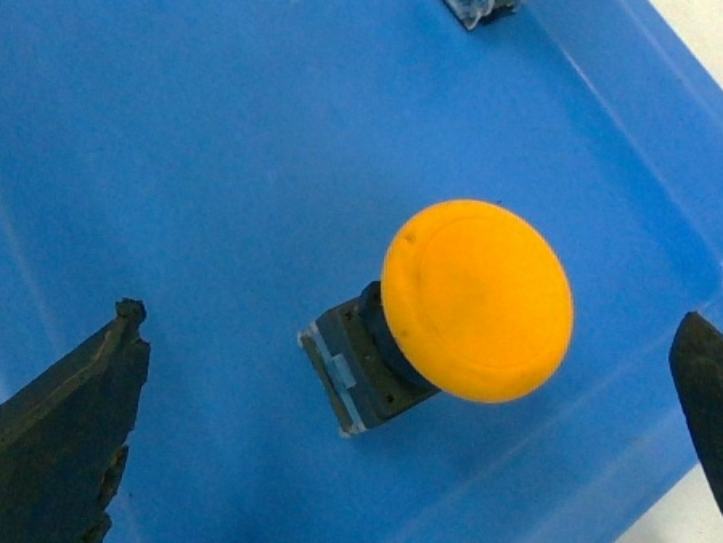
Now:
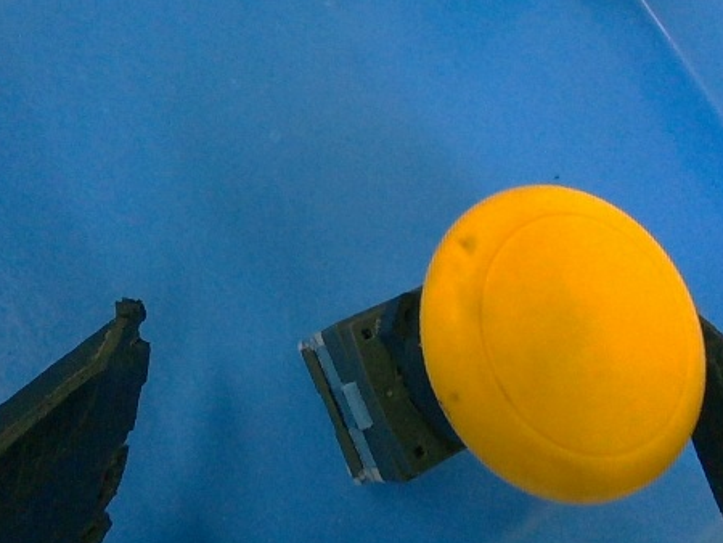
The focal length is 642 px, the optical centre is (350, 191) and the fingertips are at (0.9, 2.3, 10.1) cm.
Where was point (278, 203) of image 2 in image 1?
[276, 228]
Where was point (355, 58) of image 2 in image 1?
[332, 111]
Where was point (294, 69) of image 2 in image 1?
[284, 122]
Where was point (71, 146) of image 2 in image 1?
[113, 188]
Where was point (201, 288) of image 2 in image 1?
[219, 297]
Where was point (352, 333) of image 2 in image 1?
[338, 316]
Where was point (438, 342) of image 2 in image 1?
[392, 299]
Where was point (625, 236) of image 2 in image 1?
[516, 231]
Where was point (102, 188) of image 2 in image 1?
[139, 221]
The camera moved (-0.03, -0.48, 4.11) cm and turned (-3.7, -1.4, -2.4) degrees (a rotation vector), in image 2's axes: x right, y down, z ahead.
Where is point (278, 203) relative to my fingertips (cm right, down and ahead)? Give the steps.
In image 1: (276, 228)
Lens distortion: small
Without the rotation = (276, 228) rotated by (3.7, 1.4, 2.4) degrees = (291, 184)
Shift in y = 184 - 203 = -19 px
Pixels from centre = 184 - 191 = -7 px
Depth = (focal length * move down - pixels from centre * move ahead) / shift = (642 * (-0.48) - (-7) * 4.11) / (-19) = (-308.16 - (-28.77)) / (-19) = -279.39 / (-19) = 14.7 cm
Right of the camera = (x - centre x) * depth / focal length = (278 - 350) * 14.7 / 642 = -1.6 cm
Down from the camera = (y - centre y) * depth / focal length = (203 - 191) * 14.7 / 642 = 0.3 cm
Offset = (right, down, depth) - fingertips = (-1.6, 0.3, 14.7) - (0.9, 2.3, 10.1) = (-2.5, -2.0, 4.6) cm
If I closed now, would that point be between the fingertips? no
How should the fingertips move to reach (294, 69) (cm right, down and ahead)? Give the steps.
In image 1: (284, 122)
Lens distortion: small
Without the rotation = (284, 122) rotated by (3.7, 1.4, 2.4) degrees = (303, 78)
Shift in x = 303 - 294 = 9 px, too small to triangulate
Depth by eye: about 16.6 cm
Right of the camera = (x - centre x) * depth / focal length = (294 - 350) * 16.6 / 642 = -1.4 cm
Down from the camera = (y - centre y) * depth / focal length = (69 - 191) * 16.6 / 642 = -3.2 cm
Offset = (right, down, depth) - fingertips = (-1.4, -3.2, 16.6) - (0.9, 2.3, 10.1) = (-2.3, -5.5, 6.5) cm
If I closed now, would that point be between the fingertips? no
